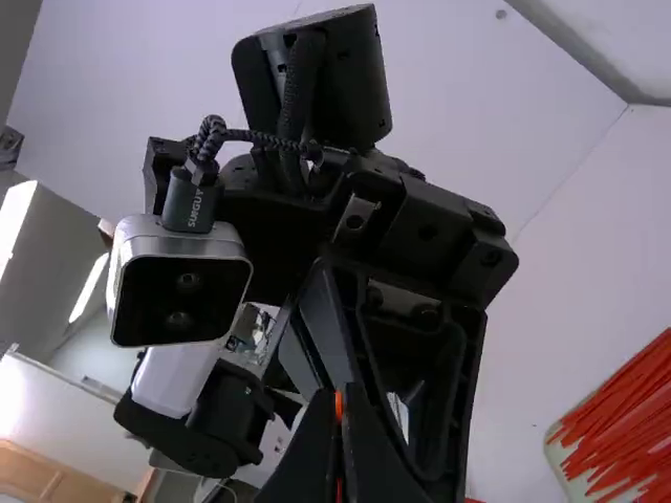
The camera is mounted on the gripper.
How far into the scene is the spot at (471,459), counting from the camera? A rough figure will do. I'd estimate 644 millimetres.
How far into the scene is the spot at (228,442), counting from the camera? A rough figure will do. I'd estimate 381 millimetres.
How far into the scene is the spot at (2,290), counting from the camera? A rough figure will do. I'd estimate 3476 millimetres.
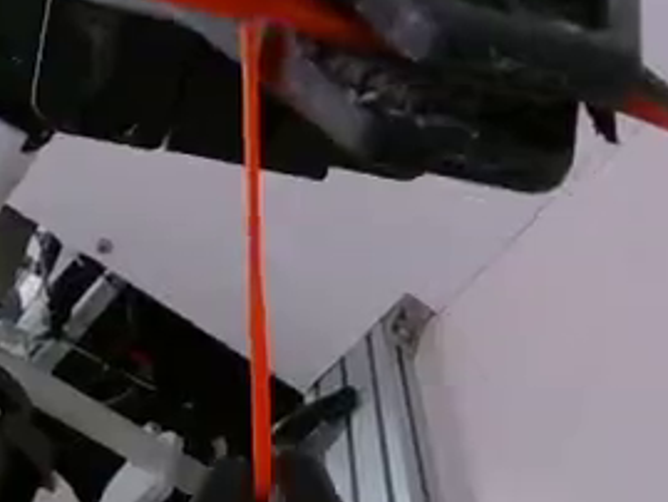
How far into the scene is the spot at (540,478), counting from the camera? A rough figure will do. I'd estimate 726 millimetres.
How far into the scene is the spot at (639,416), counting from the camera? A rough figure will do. I'd estimate 683 millimetres.
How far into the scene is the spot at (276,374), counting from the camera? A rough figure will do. I'd estimate 1002 millimetres.
